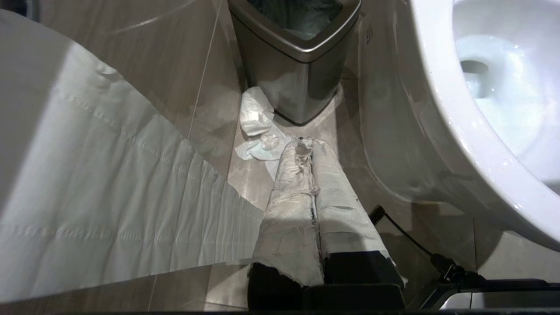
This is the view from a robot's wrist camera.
Input: Distance of the spot at (178, 117) from the lens?
Output: 417 mm
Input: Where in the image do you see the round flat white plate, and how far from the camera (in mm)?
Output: I can't find the round flat white plate in this picture.
Input: Estimate how far from the lens the steel bin is.
Output: 498 mm
